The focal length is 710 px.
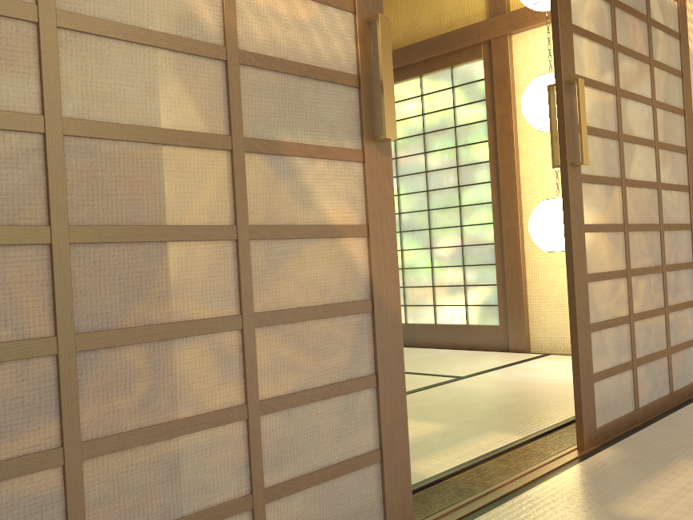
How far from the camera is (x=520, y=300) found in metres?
4.92

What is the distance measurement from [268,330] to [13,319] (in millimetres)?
510

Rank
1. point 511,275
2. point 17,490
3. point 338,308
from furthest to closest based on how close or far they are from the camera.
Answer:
point 511,275, point 338,308, point 17,490

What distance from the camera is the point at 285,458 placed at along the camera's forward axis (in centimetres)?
150

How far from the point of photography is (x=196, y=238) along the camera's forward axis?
1361 mm

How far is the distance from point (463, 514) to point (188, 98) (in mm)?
1281

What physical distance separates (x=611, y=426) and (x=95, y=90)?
2163mm

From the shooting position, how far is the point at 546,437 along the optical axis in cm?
266

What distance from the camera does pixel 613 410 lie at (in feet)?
8.65

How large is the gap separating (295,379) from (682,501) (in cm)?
114

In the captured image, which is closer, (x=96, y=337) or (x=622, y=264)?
(x=96, y=337)

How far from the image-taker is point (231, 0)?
1444 millimetres

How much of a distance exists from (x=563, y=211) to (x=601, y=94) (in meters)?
0.56

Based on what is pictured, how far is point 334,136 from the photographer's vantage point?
1647 millimetres

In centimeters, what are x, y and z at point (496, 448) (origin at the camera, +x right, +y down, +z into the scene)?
(54, 67, 252)

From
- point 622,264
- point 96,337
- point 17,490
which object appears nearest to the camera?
point 17,490

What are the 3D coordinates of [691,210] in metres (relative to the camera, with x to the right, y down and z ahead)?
(1.63, -0.23, 3.32)

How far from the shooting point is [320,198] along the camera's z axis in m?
1.61

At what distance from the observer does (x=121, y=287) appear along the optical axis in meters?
1.25

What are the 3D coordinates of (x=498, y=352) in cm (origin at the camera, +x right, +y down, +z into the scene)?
(107, 65, 497)

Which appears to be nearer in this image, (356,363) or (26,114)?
(26,114)

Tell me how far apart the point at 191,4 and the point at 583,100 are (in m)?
1.56

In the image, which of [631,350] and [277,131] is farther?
[631,350]
